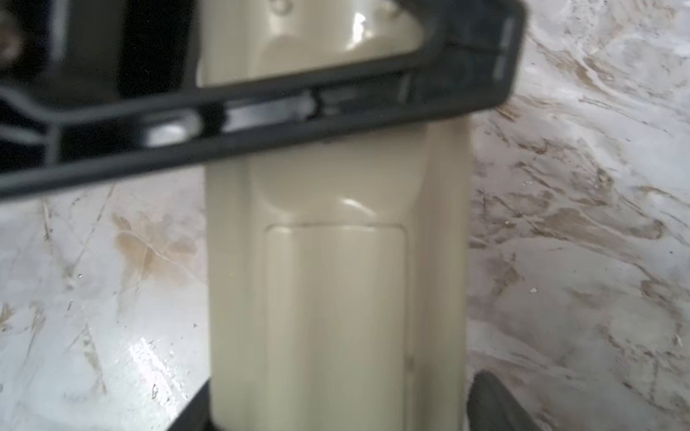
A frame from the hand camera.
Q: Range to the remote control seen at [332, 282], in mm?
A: ~66 mm.
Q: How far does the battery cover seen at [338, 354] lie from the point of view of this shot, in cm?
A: ~6.8 cm.
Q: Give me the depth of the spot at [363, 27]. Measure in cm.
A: ~6.0 cm.
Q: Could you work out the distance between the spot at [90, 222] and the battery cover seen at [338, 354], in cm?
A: ~23.8 cm.
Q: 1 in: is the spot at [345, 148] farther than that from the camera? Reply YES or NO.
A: YES.
